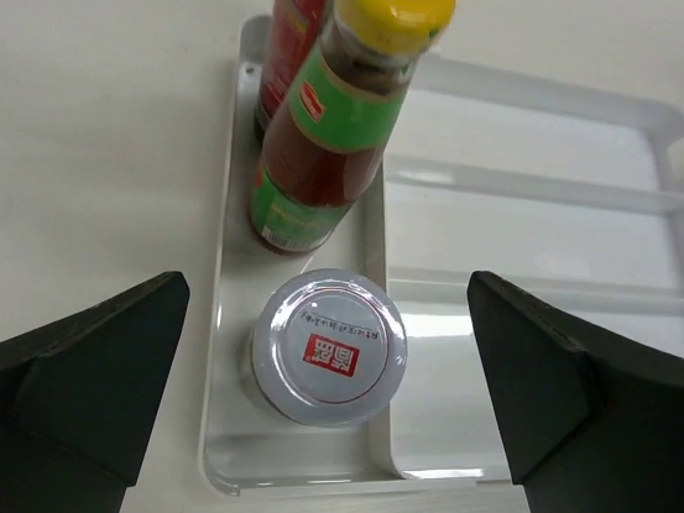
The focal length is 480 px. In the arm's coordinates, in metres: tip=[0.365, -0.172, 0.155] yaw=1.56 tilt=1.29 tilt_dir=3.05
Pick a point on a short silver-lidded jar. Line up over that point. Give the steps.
Short silver-lidded jar: pixel (329, 345)
Spot straight below the gripper: (297, 313)
Error right in the picture ~ 0.013 m
Error up in the picture ~ -0.012 m
Picture right, in the arm's axes = (cos(yaw), sin(yaw)) = (cos(1.56), sin(1.56)) = (0.011, 1.000)
Picture up, in the arm's axes = (-sin(yaw), cos(yaw)) = (-1.000, 0.011)
Move = error right * picture right + error up * picture up = 0.013 * (0.011, 1.000) + (-0.012) * (-1.000, 0.011) = (0.012, 0.013) m
New position = tip + move = (0.365, -0.172) + (0.012, 0.013) = (0.377, -0.159) m
Distance to move = sqrt(0.012**2 + 0.013**2) = 0.018 m
Lined up before moving (within 0.02 m)? 0.018 < 0.02, so yes
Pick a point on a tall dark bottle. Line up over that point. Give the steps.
Tall dark bottle: pixel (301, 14)
Spot straight below the gripper: (297, 313)
Error right in the picture ~ -0.011 m
Error up in the picture ~ 0.114 m
Picture right, in the arm's axes = (cos(yaw), sin(yaw)) = (cos(1.56), sin(1.56)) = (0.011, 1.000)
Picture up, in the arm's axes = (-sin(yaw), cos(yaw)) = (-1.000, 0.011)
Move = error right * picture right + error up * picture up = -0.011 * (0.011, 1.000) + 0.114 * (-1.000, 0.011) = (-0.114, -0.010) m
New position = tip + move = (0.365, -0.172) + (-0.114, -0.010) = (0.251, -0.182) m
Distance to move = sqrt((-0.114)**2 + (-0.010)**2) = 0.114 m
Lined up before moving (within 0.02 m)? 0.114 >= 0.02, so no
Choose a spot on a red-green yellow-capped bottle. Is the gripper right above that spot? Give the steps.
Red-green yellow-capped bottle: pixel (337, 110)
Spot straight below the gripper: (297, 313)
Error right in the picture ~ 0.000 m
Error up in the picture ~ 0.057 m
Picture right, in the arm's axes = (cos(yaw), sin(yaw)) = (cos(1.56), sin(1.56)) = (0.011, 1.000)
Picture up, in the arm's axes = (-sin(yaw), cos(yaw)) = (-1.000, 0.011)
Move = error right * picture right + error up * picture up = 0.000 * (0.011, 1.000) + 0.057 * (-1.000, 0.011) = (-0.057, 0.001) m
New position = tip + move = (0.365, -0.172) + (-0.057, 0.001) = (0.308, -0.171) m
Distance to move = sqrt((-0.057)**2 + 0.001**2) = 0.057 m
Lined up (within 0.02 m)? 0.057 >= 0.02, so no
